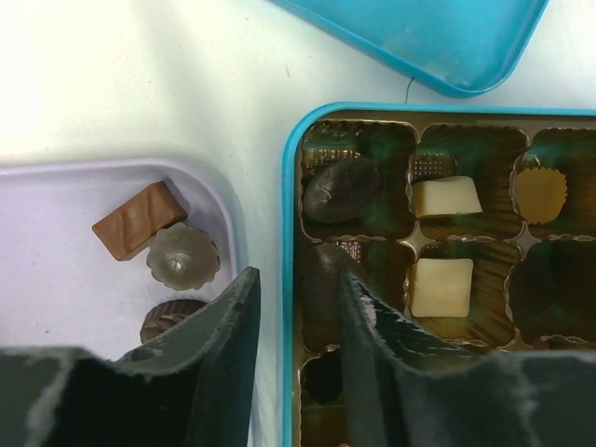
Can you tell if the surface at (484, 338) is more than 26 cm away from the camera? Yes or no?
Answer: no
How distant is the lilac tray at (14, 233) from the surface at (372, 192)?
Answer: about 15.8 cm
Tell me how far into the scene the lilac tray at (14, 233) sits, measured from the camera.
Answer: about 18.0 cm
If I drew a straight line from the surface at (522, 224) to the surface at (187, 348), how long would it be?
Answer: about 13.6 cm
Assess if the surface at (522, 224) is at a larger distance from the camera than the surface at (187, 348). Yes or no?
Answer: yes
Which is the closer of the two, the surface at (372, 192) or the surface at (473, 23)?
Answer: the surface at (372, 192)
I need to know which of the surface at (575, 272) and the surface at (80, 358) is farther from the camera.
Answer: the surface at (575, 272)
